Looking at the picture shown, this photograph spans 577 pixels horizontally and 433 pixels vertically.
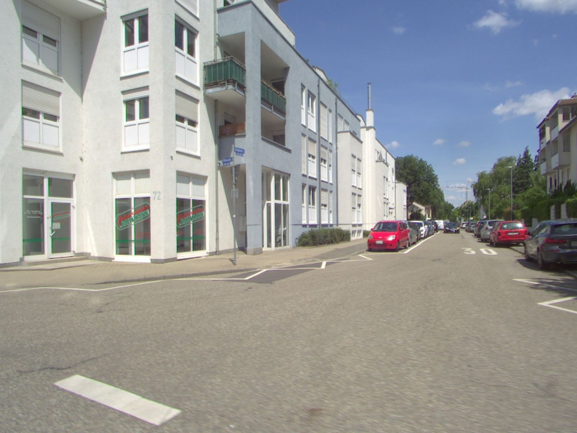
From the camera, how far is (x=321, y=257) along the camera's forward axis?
15686 mm

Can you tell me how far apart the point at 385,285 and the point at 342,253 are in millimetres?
8658

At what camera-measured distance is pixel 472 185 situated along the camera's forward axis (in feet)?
245

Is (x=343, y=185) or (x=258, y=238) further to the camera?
(x=343, y=185)

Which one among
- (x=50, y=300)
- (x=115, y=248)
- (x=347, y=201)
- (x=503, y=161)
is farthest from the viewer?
(x=503, y=161)

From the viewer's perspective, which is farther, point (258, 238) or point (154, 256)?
point (258, 238)

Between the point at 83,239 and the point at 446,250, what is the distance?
675 inches

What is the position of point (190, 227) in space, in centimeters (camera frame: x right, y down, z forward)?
(-395, 44, 1484)

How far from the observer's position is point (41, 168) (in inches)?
539

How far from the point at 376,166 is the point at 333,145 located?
46.9 ft

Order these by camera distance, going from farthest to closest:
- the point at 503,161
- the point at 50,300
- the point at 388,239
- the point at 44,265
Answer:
the point at 503,161 → the point at 388,239 → the point at 44,265 → the point at 50,300

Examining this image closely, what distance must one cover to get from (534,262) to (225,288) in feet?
36.9

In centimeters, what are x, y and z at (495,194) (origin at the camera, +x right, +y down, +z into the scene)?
(3911, -401, 6792)

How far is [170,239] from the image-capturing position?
44.8ft

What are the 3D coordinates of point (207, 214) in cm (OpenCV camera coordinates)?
(-348, -7, 1582)

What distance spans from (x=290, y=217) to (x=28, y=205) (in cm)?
1131

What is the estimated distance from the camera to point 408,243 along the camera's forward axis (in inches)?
772

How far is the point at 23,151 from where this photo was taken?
43.2 ft

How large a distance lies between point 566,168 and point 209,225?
35604mm

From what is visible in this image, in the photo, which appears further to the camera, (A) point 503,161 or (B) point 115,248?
(A) point 503,161

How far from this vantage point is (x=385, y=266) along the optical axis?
12296 mm

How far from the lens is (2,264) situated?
12440 millimetres

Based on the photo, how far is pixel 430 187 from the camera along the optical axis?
216ft
